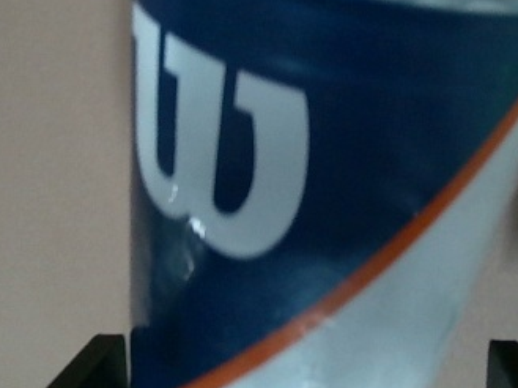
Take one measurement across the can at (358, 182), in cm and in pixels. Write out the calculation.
Physical size ≈ 7.5 cm
Opposite edges: (130, 181), (516, 184)
Size in the image = √((516 − 130)² + (184 − 181)²) = 386 px
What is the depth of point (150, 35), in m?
0.10
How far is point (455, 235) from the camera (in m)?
0.11
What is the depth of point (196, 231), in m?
0.10
